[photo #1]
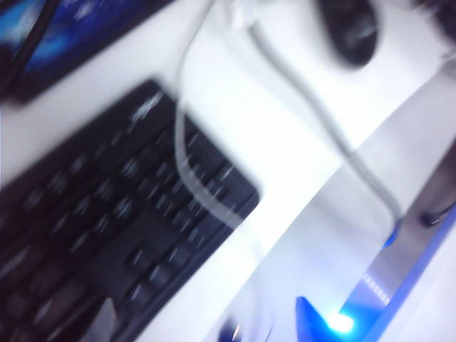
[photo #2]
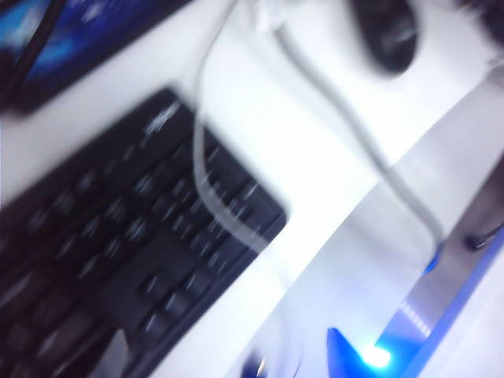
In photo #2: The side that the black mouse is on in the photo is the right.
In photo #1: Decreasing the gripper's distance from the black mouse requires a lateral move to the right.
